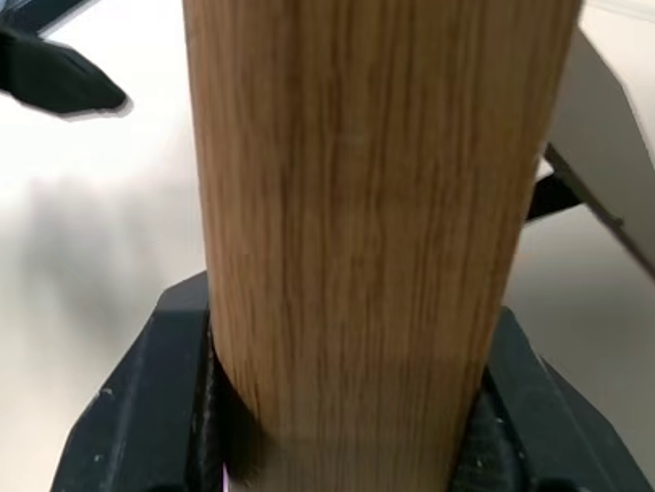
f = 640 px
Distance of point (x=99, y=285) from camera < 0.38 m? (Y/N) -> Y
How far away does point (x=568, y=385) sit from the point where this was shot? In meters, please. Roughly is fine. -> Roughly 0.07 m from the viewpoint.
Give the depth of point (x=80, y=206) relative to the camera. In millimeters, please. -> About 313 mm from the camera.
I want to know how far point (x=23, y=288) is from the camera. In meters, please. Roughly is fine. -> 0.28 m from the camera.
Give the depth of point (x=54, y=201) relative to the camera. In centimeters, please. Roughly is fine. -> Close to 33 cm.
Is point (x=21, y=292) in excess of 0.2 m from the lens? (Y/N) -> Y
